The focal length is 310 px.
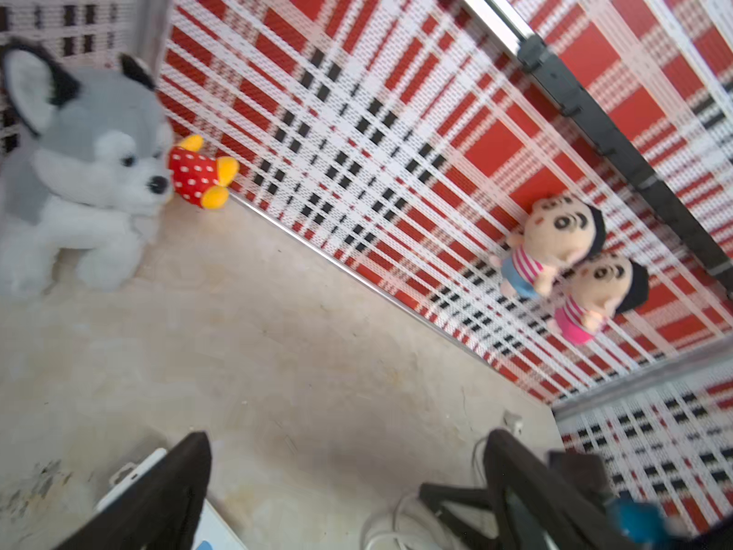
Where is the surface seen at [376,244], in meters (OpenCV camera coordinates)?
(0.021, -0.063, 0.689)

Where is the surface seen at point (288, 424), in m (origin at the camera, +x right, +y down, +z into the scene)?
(-0.104, 0.183, 0.402)

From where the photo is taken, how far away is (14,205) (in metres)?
0.256

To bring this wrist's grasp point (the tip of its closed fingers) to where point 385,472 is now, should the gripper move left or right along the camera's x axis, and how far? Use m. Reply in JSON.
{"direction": "right", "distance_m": 0.032}

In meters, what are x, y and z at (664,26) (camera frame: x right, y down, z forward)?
(0.378, -0.297, 0.416)

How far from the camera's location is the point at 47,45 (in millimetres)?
328

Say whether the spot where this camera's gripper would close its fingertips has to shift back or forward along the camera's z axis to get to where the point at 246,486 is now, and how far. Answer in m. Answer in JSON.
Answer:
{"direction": "forward", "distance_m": 0.239}

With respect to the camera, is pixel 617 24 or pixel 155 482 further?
pixel 617 24

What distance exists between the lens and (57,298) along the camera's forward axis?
31.7 centimetres

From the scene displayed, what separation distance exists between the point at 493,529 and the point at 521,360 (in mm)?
699

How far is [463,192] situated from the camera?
0.590m

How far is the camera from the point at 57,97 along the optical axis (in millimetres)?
212

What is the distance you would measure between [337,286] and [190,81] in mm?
421

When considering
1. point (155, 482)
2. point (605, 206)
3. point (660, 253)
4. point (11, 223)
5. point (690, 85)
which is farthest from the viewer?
point (660, 253)

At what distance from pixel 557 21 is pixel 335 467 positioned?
2.046 feet

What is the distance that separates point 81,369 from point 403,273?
23.07 inches

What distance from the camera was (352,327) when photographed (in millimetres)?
583

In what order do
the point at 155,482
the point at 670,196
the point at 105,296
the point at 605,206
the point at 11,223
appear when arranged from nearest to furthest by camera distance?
the point at 155,482 < the point at 11,223 < the point at 105,296 < the point at 670,196 < the point at 605,206

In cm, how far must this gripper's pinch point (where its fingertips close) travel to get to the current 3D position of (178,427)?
32.0

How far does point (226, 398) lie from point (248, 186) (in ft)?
1.321

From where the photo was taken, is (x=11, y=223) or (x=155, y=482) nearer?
(x=155, y=482)

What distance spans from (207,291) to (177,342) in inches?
3.34

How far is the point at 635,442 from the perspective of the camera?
781mm

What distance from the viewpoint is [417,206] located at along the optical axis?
61.9 centimetres

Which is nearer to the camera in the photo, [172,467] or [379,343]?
[172,467]

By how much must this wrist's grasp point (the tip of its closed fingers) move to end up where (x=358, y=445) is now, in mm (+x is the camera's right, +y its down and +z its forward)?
(-7, 181, 354)

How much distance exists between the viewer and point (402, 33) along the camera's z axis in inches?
17.34
